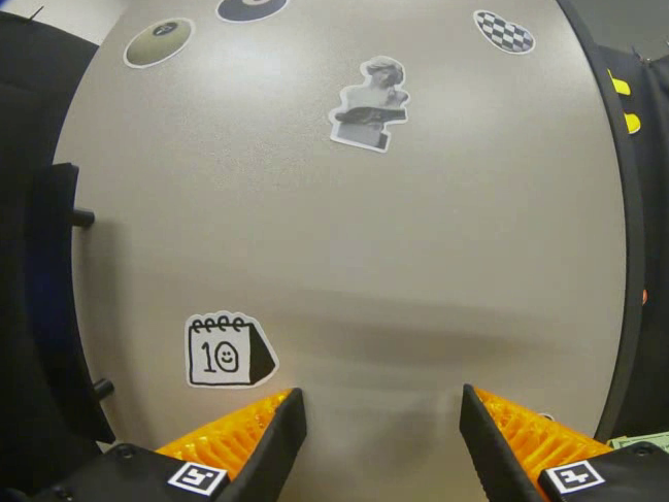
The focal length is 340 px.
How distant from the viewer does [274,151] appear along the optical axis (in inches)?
5.28

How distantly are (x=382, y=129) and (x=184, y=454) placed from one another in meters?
0.164

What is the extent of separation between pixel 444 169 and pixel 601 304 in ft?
0.437

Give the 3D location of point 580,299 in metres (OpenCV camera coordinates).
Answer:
(0.136, 0.031, 0.145)

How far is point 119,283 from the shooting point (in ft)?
0.421

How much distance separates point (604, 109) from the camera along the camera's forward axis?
0.476 feet

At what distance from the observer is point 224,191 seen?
133mm

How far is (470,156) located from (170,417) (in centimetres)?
20.5

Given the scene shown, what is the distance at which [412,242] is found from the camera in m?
0.138

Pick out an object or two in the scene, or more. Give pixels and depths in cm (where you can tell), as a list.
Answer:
- green paper [665, 440]
- stickered door [359, 238]: 13.6 cm
- door handle [55, 310]

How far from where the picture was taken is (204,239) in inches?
5.20

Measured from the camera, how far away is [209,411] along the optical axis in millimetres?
131

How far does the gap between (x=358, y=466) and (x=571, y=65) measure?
12.09 inches

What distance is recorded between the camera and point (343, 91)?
0.448ft

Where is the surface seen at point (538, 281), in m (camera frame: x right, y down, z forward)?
(0.102, 0.018, 0.143)
